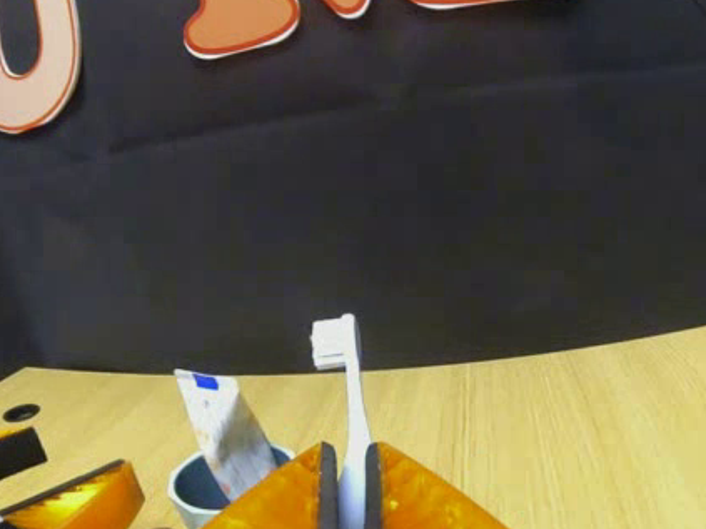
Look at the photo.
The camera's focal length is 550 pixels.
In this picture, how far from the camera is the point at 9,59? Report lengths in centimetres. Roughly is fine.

About 49 centimetres.

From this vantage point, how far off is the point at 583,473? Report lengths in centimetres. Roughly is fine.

About 31 centimetres.

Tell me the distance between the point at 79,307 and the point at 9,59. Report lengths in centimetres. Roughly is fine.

About 35 centimetres.

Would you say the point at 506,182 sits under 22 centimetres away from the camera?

No.

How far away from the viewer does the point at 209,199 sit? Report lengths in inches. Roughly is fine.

About 19 inches.

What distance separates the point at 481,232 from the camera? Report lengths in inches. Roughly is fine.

About 17 inches.

